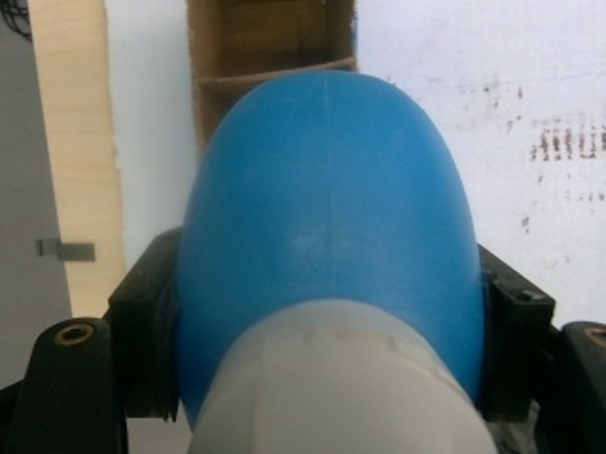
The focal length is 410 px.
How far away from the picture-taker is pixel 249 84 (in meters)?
0.241

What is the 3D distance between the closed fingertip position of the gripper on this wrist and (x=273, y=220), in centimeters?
4.1

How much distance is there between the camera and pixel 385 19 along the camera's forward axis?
39.4 centimetres

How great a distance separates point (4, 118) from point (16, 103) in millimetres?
46

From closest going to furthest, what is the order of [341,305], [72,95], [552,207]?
[341,305] < [72,95] < [552,207]

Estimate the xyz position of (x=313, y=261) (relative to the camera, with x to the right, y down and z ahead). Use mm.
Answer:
(2, 6, 70)

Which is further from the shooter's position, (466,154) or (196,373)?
(466,154)

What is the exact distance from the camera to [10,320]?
970 mm

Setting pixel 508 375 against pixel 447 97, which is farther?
pixel 447 97

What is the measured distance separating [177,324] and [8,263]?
1121mm

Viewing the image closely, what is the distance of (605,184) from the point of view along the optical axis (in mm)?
428

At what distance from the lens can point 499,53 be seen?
40.3 cm

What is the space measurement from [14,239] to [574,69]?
1.111 meters

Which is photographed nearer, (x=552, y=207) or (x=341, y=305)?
(x=341, y=305)

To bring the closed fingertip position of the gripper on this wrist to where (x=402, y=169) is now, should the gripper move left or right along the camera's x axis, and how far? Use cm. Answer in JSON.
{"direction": "right", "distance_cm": 1.8}

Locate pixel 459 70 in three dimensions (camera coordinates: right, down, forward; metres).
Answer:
(0.148, -0.149, 0.404)

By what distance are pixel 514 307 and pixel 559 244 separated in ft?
1.385

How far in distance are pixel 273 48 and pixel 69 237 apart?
0.951 feet

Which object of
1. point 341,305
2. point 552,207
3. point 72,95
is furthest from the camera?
point 552,207

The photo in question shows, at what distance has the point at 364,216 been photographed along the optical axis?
0.239 ft

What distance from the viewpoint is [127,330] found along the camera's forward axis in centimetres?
6.9

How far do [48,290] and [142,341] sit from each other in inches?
42.67

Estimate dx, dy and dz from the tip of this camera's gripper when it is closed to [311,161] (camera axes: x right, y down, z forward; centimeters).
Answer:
(0.1, -1.8, -3.8)

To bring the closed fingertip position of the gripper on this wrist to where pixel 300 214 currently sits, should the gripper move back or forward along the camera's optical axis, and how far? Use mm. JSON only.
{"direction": "back", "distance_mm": 41}

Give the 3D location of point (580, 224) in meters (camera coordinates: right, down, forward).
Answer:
(0.275, -0.003, 0.434)

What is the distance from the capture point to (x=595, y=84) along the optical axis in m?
0.412

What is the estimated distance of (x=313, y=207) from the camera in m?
0.073
